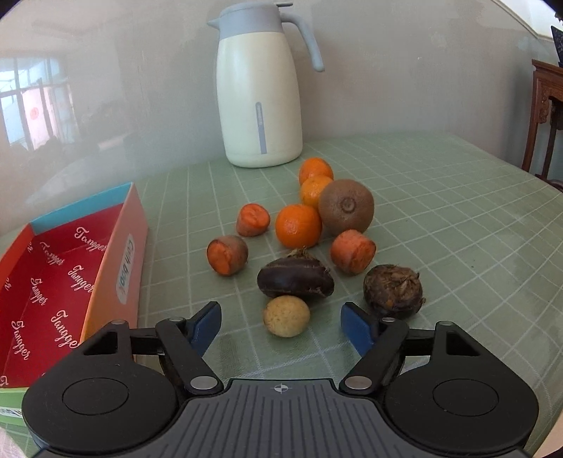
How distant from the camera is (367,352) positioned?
76 millimetres

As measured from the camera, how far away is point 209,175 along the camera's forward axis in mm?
391

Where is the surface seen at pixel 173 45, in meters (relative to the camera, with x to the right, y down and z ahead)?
(-0.190, -0.351, 0.339)

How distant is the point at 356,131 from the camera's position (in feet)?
1.716

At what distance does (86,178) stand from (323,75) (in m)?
0.517

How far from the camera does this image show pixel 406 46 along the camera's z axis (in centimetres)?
43.1

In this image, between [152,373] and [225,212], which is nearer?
[152,373]

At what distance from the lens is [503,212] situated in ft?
0.789

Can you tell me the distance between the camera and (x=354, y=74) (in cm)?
45.1

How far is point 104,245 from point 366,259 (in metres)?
0.275

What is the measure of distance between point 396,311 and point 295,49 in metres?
0.483

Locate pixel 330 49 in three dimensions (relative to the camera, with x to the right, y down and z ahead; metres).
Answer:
(0.100, -0.386, 0.412)

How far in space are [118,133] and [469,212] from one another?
1.876ft

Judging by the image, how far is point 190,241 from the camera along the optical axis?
25.0 centimetres

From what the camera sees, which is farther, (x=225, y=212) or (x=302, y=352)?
(x=225, y=212)

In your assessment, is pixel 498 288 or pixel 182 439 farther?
pixel 498 288

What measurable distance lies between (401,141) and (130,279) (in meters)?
0.524

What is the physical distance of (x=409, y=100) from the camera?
1.671 ft

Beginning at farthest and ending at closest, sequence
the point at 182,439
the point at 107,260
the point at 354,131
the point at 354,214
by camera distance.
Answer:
the point at 354,131 > the point at 354,214 > the point at 107,260 > the point at 182,439

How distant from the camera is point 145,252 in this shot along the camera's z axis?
243mm

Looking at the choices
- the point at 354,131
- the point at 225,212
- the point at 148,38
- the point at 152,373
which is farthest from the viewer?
the point at 354,131

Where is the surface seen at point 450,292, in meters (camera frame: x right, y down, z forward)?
(0.127, 0.037, 0.165)

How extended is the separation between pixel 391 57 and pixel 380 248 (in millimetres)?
505
